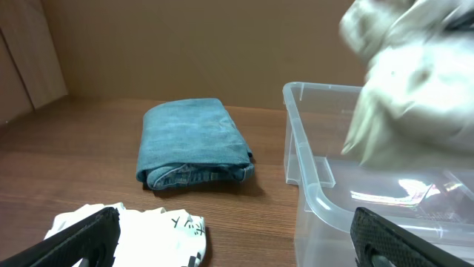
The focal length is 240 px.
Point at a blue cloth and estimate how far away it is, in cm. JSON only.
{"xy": [195, 150], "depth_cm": 35.3}
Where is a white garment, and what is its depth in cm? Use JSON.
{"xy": [161, 240], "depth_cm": 24.3}
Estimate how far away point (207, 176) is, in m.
0.348
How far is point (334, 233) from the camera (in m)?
0.170
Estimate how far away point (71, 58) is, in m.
0.604
